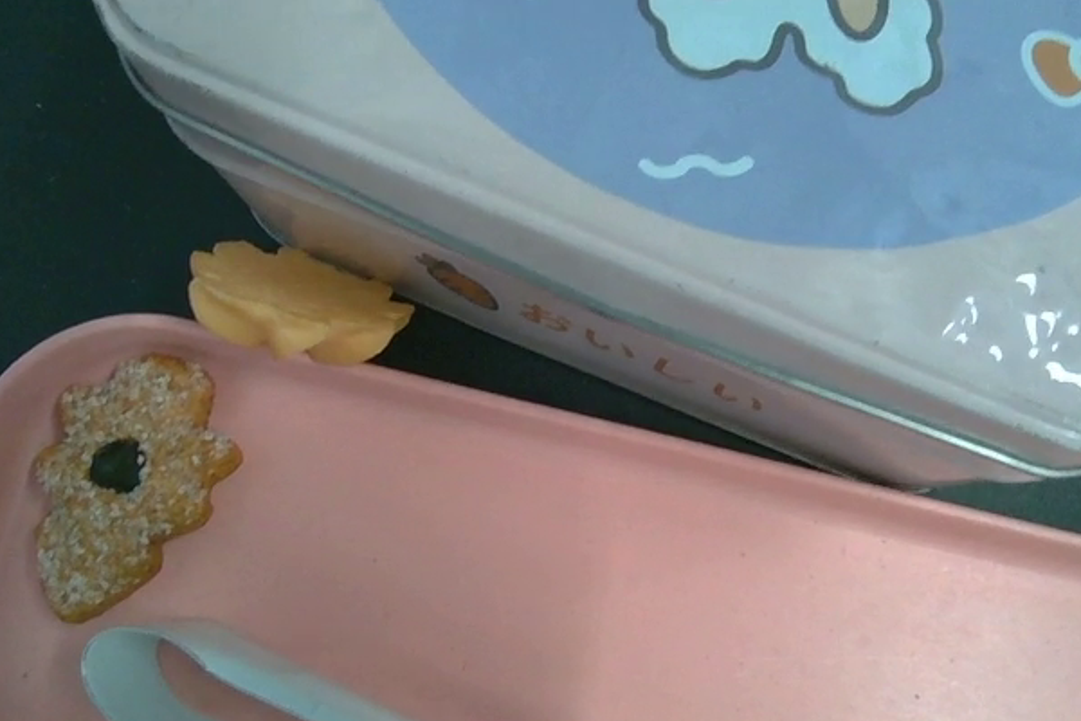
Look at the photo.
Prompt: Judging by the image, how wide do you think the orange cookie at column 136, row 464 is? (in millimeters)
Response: approx. 38 millimeters

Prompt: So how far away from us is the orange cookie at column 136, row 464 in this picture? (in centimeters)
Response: approx. 16.2 centimeters

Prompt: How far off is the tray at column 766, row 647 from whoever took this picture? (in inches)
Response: approx. 6.7 inches

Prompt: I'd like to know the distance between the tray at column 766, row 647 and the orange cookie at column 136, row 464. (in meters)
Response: approx. 0.139 meters

